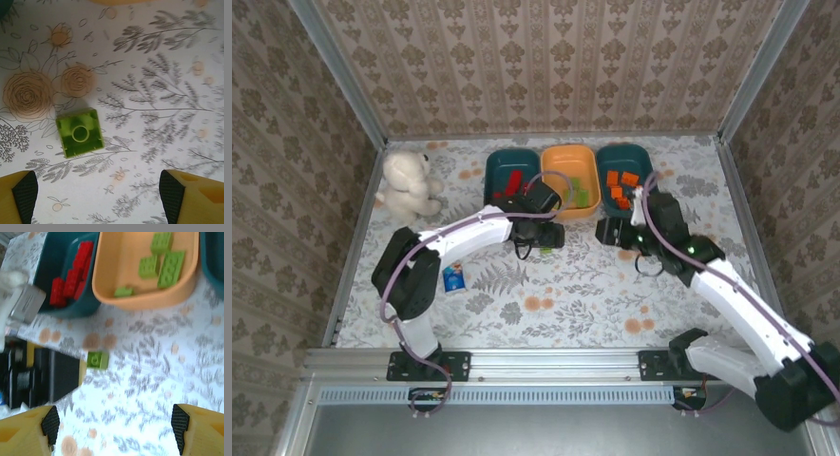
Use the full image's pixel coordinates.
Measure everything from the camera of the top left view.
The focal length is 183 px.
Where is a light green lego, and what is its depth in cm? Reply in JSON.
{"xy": [79, 132], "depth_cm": 14.1}
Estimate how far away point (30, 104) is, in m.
0.150
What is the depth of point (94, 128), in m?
0.141
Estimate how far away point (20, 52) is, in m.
0.144
